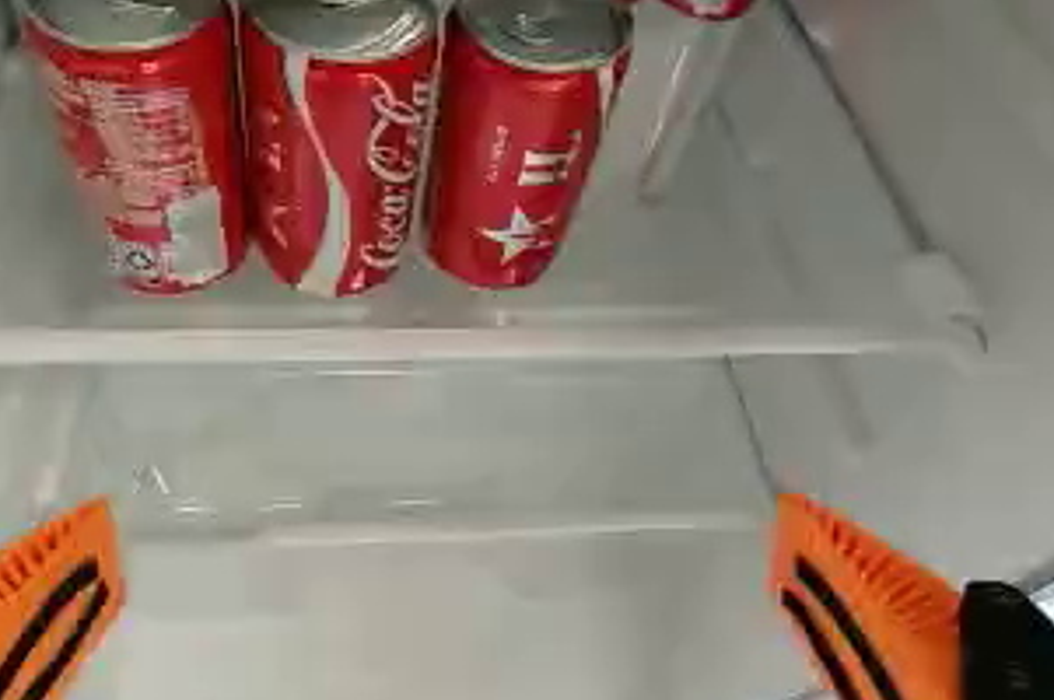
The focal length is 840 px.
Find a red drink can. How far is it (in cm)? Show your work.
Location: (337, 33)
Edge pixels: (246, 122), (428, 122)
Span in the image = 428 - 246 = 182 px
Actual span ≈ 5.5 cm
Distance = focal length × actual span / span in the image = 840 × 5.5 / 182 = 25.4 cm
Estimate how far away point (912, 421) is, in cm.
36.8
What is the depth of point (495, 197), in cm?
27.6
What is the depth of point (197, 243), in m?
0.28
